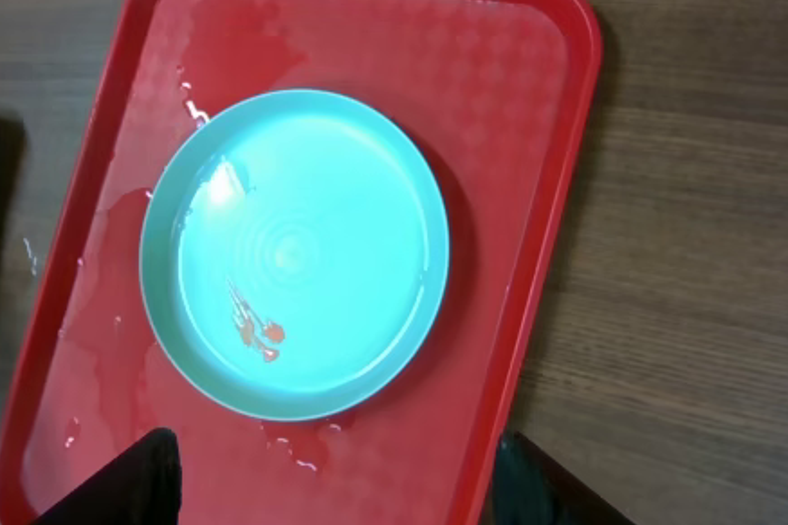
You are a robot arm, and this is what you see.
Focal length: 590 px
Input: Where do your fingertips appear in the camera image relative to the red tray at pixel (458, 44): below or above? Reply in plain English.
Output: The fingertips appear below the red tray at pixel (458, 44) in the camera image.
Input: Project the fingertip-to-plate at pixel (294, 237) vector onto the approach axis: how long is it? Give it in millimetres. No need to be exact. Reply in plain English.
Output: Something like 242 mm.
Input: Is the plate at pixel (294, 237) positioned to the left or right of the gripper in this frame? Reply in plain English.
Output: I'm going with left.
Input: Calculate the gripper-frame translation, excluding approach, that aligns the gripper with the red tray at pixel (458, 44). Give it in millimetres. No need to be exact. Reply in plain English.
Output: Just 67 mm to the right and 37 mm up.
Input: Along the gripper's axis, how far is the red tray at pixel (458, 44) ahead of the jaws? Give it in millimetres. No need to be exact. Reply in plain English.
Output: 272 mm in the pointing direction.
